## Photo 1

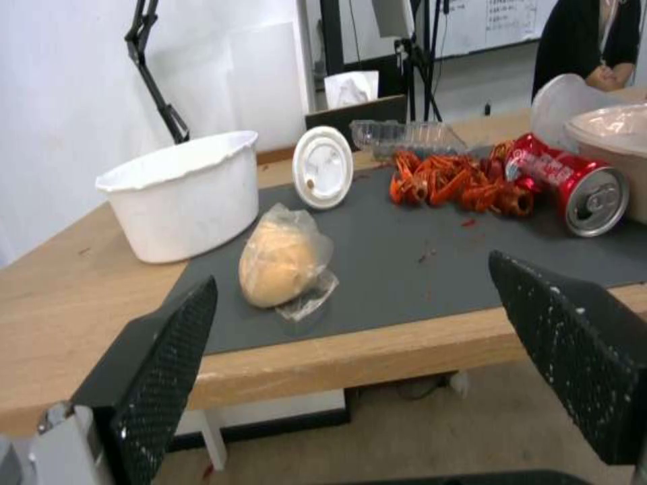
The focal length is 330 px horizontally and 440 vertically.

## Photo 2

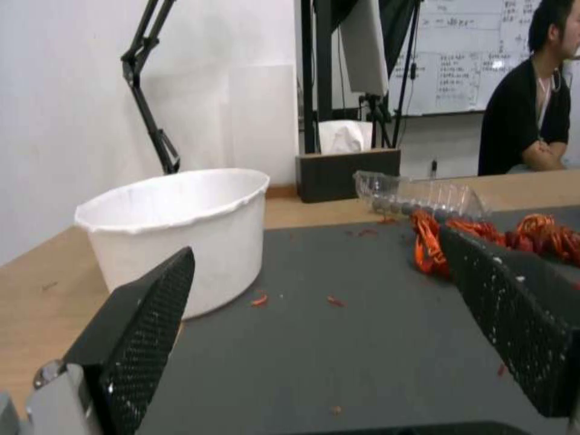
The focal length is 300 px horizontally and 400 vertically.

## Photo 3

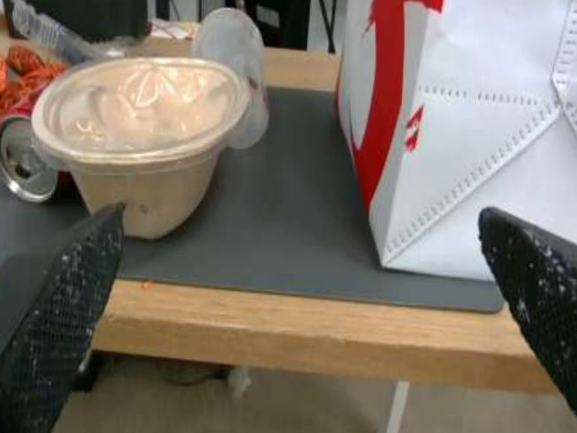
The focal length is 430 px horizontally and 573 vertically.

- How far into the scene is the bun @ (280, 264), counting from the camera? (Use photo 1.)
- 29.9 cm
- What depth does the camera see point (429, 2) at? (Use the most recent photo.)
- 24.0 cm
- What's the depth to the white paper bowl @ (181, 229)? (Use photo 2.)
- 27.6 cm
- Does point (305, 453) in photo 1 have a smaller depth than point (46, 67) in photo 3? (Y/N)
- N
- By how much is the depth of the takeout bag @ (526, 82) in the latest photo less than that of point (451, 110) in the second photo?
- 222.9 cm
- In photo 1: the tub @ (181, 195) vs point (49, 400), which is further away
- The tub @ (181, 195)
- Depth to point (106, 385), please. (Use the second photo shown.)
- 6.7 cm
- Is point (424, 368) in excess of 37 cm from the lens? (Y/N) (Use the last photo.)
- N
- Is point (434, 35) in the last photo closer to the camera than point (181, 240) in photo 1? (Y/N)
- Y
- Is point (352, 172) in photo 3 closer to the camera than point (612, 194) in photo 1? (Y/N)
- N
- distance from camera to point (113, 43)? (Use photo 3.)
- 74.0 cm
